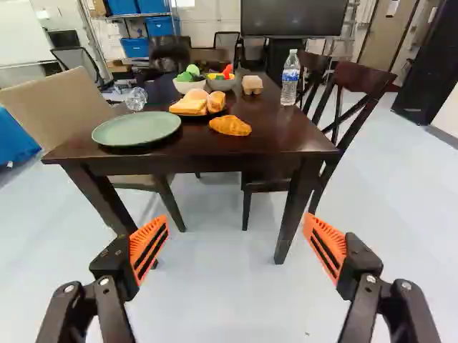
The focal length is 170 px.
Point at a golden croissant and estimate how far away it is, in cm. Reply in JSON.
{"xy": [230, 126], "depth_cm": 50.3}
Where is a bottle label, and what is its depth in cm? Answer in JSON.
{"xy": [289, 75], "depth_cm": 65.9}
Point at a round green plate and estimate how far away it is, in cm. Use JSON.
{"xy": [137, 128], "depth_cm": 55.1}
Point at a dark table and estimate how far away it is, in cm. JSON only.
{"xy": [280, 134], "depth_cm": 52.3}
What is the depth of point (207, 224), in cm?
109.3
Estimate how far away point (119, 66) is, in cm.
337.5
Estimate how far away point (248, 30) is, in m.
2.84
